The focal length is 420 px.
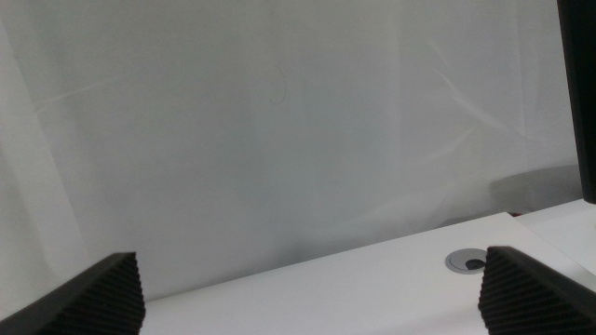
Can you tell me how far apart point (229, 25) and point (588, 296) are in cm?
51.5

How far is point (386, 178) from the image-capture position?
2.075ft

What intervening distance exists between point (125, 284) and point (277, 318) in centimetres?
41.8

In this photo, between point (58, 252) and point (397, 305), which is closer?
point (397, 305)

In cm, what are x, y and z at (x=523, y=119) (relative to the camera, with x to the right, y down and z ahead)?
(35.7, -7.7, 65.1)

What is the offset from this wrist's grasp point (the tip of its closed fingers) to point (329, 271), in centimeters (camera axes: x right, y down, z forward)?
(4.4, 10.7, 45.7)

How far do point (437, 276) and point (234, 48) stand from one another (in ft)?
1.244

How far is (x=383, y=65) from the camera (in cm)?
58.5

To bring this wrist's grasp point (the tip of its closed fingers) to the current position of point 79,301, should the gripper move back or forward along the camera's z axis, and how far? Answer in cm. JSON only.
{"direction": "back", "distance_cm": 2.8}

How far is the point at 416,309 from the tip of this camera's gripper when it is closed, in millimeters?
381

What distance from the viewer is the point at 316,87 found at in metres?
0.574

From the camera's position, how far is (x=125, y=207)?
0.576 meters

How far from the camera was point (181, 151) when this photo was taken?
0.567 metres

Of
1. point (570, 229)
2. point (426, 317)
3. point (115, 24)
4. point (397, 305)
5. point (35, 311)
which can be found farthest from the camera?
point (570, 229)

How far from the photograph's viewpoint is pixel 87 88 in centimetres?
52.9

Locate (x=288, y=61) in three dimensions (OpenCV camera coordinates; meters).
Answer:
(-0.005, -0.143, 0.559)

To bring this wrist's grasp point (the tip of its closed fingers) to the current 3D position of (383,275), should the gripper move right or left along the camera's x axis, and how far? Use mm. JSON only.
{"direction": "right", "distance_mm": 108}

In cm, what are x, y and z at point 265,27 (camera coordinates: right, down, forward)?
(-3.3, -18.3, 54.3)

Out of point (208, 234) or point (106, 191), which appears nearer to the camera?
point (106, 191)

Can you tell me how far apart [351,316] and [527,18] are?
0.489 m

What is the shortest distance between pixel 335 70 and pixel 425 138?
17.3 centimetres

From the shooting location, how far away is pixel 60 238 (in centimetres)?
57.2

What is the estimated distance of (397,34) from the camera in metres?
0.578

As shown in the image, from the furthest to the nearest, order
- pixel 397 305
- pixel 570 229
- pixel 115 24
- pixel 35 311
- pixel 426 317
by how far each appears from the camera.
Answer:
pixel 570 229 → pixel 115 24 → pixel 397 305 → pixel 426 317 → pixel 35 311

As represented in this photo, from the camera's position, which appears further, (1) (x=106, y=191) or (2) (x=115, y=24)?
(1) (x=106, y=191)

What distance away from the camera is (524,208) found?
68.9 cm
